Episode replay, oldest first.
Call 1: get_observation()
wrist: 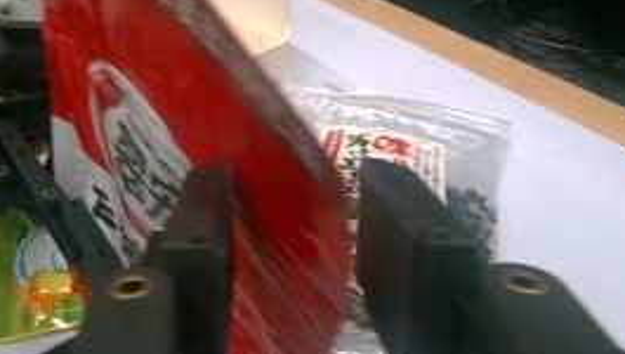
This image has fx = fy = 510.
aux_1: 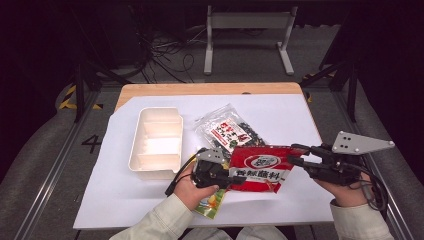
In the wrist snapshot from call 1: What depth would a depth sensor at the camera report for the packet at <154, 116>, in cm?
13.8cm.
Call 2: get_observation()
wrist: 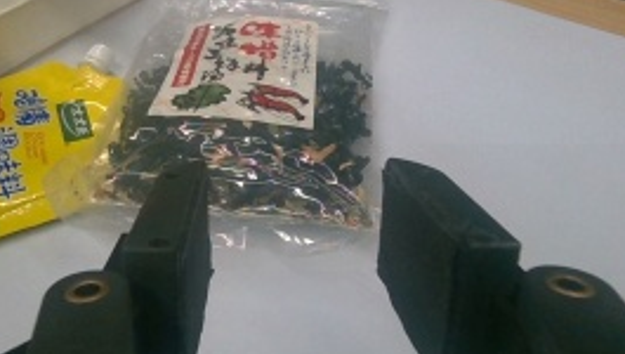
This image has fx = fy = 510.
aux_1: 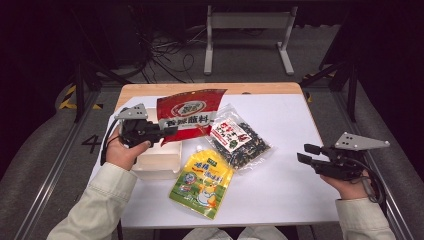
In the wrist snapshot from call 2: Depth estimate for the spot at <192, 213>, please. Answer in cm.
The spot at <192, 213> sits about 8.1cm away.
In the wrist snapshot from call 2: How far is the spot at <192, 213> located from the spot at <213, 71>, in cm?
Close to 26.3cm.
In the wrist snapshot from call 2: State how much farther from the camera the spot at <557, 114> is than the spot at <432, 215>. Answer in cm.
26.5cm farther.
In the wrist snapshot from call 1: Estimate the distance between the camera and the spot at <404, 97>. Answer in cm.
Roughly 50.5cm.
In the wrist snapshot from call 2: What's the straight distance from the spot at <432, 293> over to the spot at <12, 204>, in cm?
Approximately 27.2cm.
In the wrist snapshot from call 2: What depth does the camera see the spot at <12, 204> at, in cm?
27.6cm or so.
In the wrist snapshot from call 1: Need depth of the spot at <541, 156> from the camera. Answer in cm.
The depth is 45.2cm.
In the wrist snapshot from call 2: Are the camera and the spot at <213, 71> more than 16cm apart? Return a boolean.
true
